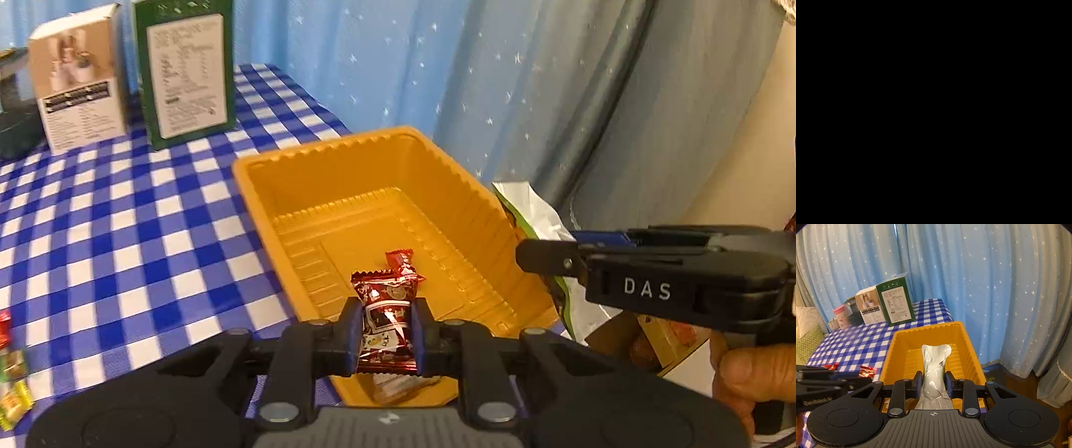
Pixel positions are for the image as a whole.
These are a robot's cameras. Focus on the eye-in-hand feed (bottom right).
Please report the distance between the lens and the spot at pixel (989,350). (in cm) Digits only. 103.2
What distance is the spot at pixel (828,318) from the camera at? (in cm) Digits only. 110.6
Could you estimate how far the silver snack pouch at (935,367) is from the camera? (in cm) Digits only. 14.0
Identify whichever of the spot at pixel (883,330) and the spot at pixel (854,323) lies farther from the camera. spot at pixel (854,323)
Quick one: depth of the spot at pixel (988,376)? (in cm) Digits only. 110.1
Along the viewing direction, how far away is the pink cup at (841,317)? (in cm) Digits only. 64.3
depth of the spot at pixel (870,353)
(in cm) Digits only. 43.6
